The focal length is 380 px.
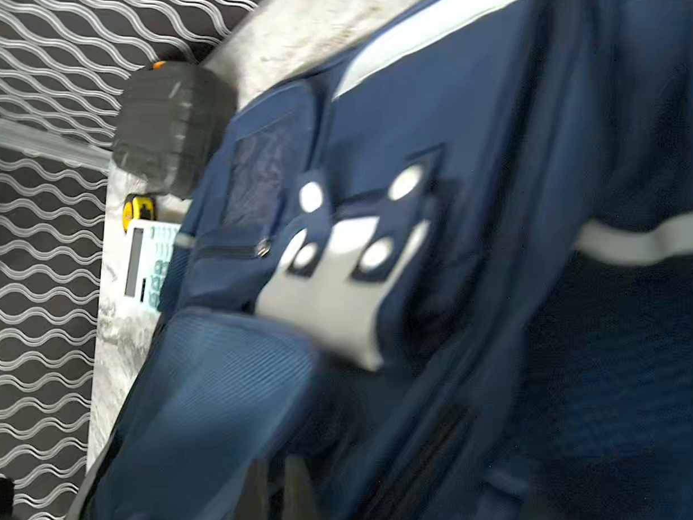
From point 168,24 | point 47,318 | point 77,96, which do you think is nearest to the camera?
point 168,24

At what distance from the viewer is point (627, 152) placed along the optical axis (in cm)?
15.7

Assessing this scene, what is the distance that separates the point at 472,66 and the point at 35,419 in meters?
0.895

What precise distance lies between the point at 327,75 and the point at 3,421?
2.694ft

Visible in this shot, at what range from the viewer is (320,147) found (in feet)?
0.816

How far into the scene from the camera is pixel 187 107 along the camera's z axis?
1.292 ft

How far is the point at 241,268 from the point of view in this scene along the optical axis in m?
0.243

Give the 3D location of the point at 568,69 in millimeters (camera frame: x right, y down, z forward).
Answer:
(79, -65, 158)

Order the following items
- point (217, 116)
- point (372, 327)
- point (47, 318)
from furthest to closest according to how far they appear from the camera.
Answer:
point (47, 318), point (217, 116), point (372, 327)

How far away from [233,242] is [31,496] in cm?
77.1

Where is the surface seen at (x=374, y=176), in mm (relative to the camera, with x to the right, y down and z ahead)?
(12, -40, 201)

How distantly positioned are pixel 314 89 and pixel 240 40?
0.244 m

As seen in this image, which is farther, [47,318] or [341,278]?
[47,318]

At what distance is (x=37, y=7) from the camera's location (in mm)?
440

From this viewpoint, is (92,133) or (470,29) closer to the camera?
(470,29)

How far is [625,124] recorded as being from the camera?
159 mm

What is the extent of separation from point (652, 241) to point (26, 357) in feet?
2.986

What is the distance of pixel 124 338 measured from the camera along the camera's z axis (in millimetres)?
588

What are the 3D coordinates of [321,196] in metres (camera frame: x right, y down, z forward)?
(-0.016, -0.033, 0.214)

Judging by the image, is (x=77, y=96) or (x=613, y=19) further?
(x=77, y=96)

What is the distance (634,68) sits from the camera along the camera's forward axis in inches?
6.38

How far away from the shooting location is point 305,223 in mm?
215

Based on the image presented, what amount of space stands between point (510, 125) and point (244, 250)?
16.9cm
